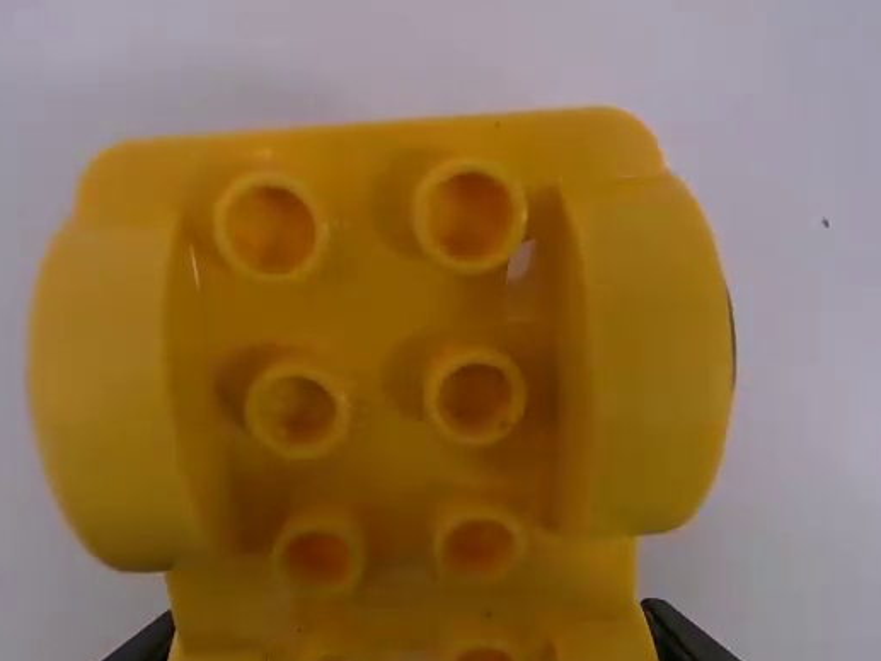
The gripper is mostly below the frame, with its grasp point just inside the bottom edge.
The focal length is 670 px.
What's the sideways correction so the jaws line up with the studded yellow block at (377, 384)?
Left: 4 mm.

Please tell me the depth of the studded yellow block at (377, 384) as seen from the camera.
About 66 mm.

